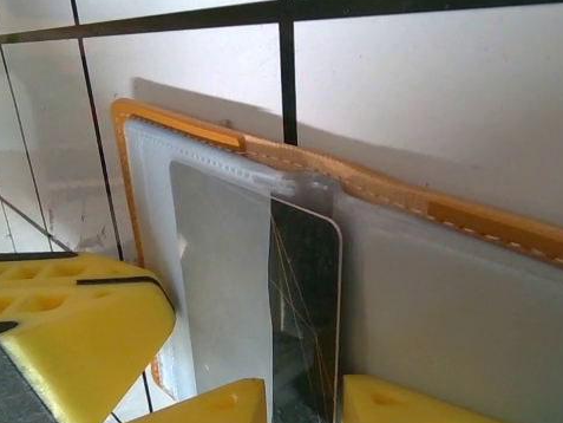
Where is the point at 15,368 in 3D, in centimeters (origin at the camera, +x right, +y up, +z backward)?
(-6.0, -3.6, -10.6)

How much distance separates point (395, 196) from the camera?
7.5 centimetres

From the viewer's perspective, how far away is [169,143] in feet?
0.367

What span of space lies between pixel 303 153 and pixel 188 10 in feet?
0.157

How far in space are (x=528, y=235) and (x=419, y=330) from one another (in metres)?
0.023

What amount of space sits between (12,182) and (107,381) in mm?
216

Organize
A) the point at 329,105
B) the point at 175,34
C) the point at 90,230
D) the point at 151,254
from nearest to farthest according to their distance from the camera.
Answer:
the point at 329,105
the point at 175,34
the point at 151,254
the point at 90,230

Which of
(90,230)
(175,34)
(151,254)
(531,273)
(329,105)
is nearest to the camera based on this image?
(531,273)

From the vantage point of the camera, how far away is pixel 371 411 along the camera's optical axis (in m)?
0.072

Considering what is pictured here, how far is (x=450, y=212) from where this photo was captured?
0.069m

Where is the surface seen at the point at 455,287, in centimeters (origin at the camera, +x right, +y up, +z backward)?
(2.6, -1.1, -6.9)

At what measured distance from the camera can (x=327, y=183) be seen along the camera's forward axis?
7.9cm

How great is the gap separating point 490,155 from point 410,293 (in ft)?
0.082

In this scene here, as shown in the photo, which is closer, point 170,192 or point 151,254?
point 170,192

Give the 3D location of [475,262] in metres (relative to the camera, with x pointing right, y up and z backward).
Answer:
(0.028, -0.007, -0.066)

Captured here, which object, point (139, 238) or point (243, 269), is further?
point (139, 238)

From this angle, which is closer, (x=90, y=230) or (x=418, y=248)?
(x=418, y=248)

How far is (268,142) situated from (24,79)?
171 millimetres

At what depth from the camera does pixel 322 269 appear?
81mm

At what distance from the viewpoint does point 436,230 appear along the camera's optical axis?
70 millimetres

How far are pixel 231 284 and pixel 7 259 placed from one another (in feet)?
0.283

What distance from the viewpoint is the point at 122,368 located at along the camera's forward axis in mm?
122

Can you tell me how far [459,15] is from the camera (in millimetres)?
62
